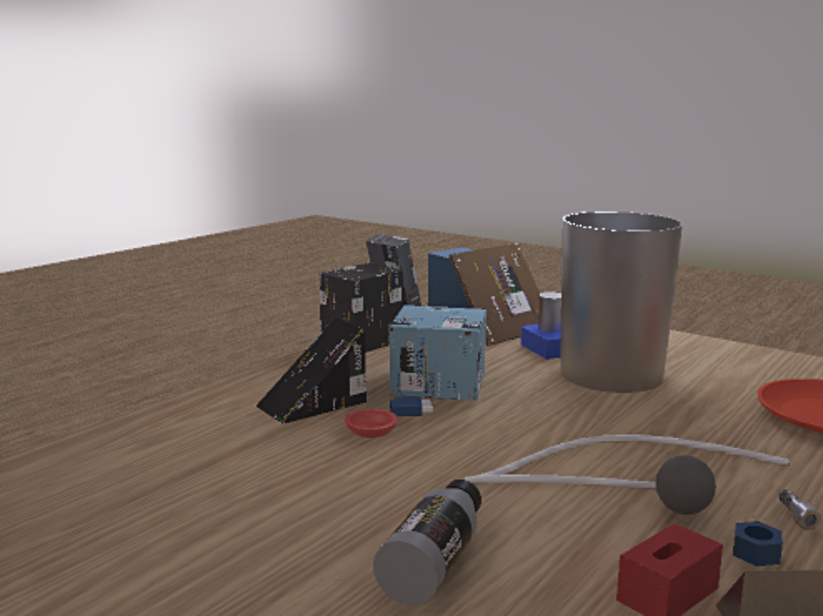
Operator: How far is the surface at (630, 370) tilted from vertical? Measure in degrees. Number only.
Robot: 3
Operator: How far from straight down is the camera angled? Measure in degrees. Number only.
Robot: 75
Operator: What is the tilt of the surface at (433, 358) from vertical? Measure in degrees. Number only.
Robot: 0
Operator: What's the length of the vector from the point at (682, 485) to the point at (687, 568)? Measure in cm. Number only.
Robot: 12.3
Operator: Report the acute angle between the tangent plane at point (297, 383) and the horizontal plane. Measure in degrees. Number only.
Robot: 39
